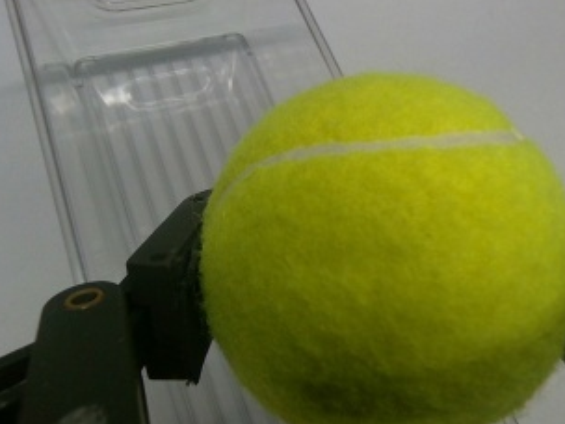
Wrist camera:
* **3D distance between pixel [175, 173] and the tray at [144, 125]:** 1.3 inches
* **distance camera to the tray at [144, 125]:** 8.7 inches
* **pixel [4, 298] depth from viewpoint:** 7.4 inches
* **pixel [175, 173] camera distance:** 8.4 inches
